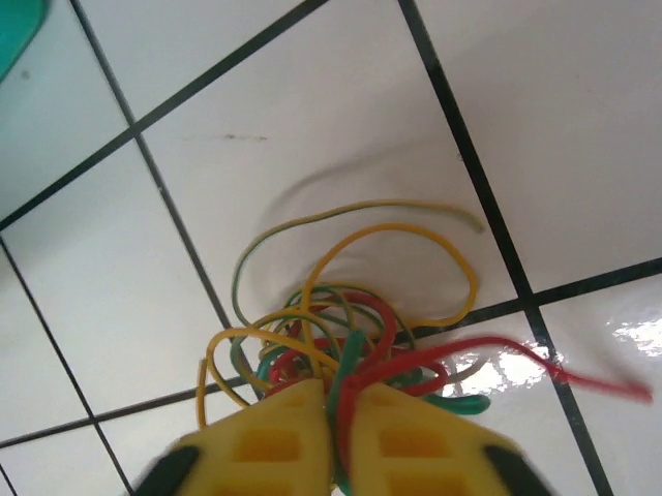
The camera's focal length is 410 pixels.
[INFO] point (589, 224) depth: 0.102 metres
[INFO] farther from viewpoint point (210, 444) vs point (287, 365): Point (287, 365)
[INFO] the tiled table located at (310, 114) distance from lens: 0.121 metres
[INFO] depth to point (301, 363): 0.131 metres
